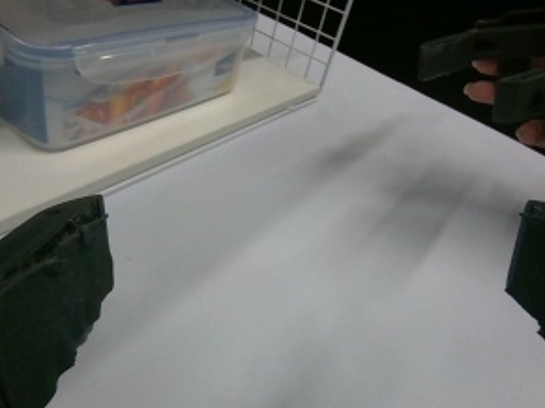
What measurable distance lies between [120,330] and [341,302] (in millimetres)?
118

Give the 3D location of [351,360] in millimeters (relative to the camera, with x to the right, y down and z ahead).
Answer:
(40, 79, 205)

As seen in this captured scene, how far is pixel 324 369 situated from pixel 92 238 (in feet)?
0.50

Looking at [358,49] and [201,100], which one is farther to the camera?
[358,49]

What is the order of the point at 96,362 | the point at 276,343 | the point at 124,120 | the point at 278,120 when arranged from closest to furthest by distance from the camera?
the point at 96,362, the point at 276,343, the point at 124,120, the point at 278,120

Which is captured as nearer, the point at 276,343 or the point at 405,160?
the point at 276,343

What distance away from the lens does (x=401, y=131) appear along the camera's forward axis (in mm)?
424

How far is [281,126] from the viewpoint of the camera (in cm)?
36.8

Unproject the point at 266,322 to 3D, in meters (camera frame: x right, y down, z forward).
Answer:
(-0.003, 0.061, 0.209)

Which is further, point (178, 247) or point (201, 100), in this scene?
point (201, 100)

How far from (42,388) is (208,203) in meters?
0.20

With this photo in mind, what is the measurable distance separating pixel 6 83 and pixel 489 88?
31.8 cm

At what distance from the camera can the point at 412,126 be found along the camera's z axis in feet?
1.45

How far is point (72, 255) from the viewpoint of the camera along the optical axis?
0.241 ft

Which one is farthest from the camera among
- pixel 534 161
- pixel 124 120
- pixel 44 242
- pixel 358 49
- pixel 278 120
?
pixel 358 49

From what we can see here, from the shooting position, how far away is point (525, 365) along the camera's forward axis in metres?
0.23

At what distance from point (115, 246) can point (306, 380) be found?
121 millimetres

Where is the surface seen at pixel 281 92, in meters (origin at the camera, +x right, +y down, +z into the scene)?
(0.009, -0.108, 0.391)

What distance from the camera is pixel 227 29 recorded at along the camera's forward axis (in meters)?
0.29

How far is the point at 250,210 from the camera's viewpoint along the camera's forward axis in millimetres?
271

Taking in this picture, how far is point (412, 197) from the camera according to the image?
334mm

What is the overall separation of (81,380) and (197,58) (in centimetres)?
21.6

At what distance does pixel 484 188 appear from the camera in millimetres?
378
